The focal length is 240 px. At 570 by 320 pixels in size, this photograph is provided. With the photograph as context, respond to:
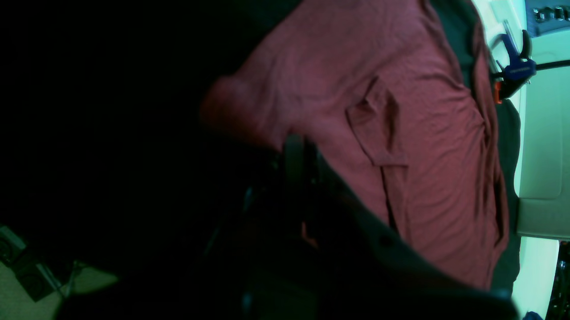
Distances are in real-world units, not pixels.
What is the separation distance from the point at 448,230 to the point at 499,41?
20.77 inches

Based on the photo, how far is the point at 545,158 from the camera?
2.288ft

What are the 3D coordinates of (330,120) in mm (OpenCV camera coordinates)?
(46, -46, 267)

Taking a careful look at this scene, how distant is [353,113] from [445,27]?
0.35 meters

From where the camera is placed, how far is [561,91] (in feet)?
2.45

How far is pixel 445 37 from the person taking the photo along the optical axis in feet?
1.48

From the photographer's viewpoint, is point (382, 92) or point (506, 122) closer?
point (382, 92)

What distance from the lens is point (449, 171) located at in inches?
17.30

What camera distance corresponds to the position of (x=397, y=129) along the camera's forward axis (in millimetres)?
339

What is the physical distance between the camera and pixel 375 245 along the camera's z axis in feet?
0.20

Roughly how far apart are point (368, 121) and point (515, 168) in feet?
2.31

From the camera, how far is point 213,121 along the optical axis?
0.647 ft

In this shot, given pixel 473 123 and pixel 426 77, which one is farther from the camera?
pixel 473 123

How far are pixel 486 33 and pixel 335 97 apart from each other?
56.1cm

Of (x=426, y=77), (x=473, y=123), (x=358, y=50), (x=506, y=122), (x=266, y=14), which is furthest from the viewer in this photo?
(x=506, y=122)

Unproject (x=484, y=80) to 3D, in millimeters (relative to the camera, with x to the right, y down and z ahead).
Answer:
(438, -185, 536)

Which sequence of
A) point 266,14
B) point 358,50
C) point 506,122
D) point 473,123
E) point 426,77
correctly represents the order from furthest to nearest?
point 506,122 → point 473,123 → point 426,77 → point 358,50 → point 266,14

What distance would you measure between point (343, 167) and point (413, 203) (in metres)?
0.16

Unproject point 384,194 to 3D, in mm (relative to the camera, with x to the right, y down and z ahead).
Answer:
(125, 42, 316)

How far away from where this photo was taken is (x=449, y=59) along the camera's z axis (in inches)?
18.13

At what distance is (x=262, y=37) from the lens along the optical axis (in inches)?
8.93

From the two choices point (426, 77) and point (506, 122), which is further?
point (506, 122)

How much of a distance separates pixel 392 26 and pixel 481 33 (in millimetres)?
328
